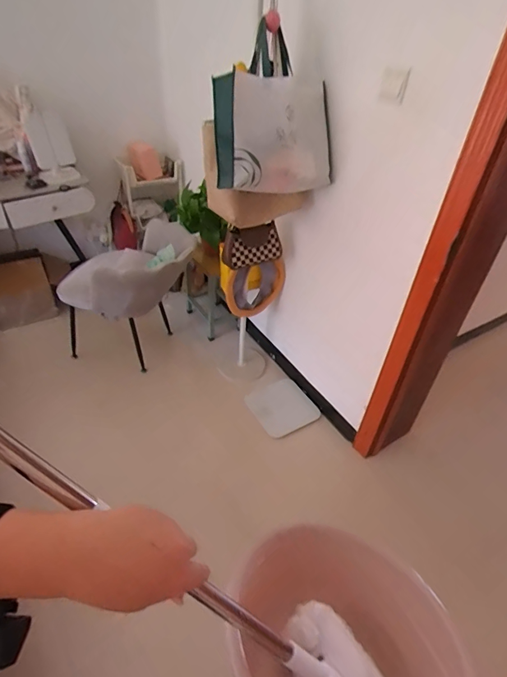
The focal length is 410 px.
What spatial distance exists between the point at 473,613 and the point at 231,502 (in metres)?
1.30

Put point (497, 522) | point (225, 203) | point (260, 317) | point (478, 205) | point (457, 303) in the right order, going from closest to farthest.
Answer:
point (478, 205), point (457, 303), point (225, 203), point (260, 317), point (497, 522)

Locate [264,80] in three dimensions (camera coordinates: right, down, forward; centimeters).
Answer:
(3.2, -75.2, 118.3)

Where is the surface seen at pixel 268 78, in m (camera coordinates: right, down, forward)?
(0.046, -0.769, 1.203)

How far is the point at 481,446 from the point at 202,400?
1678mm

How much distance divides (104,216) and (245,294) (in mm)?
1225

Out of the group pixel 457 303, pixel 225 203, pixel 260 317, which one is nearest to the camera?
pixel 457 303

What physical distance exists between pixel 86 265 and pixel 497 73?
162.3cm

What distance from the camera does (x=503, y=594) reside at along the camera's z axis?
1991mm

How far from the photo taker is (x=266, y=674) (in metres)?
0.51

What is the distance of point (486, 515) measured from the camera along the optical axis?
223.3 cm

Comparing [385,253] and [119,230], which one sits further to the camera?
[119,230]

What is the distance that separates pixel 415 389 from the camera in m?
1.46

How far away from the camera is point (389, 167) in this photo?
1.43m

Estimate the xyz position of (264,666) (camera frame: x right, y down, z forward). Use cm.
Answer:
(1.5, 41.3, 51.2)

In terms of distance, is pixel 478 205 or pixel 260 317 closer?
pixel 478 205

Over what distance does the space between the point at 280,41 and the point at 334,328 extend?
4.037 ft

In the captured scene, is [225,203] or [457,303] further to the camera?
[225,203]

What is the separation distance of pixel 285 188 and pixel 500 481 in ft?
6.79

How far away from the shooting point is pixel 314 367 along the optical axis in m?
2.15

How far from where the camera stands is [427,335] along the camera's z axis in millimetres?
1280

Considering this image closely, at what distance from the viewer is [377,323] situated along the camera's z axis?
1996mm

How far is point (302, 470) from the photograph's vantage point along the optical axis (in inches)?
79.25
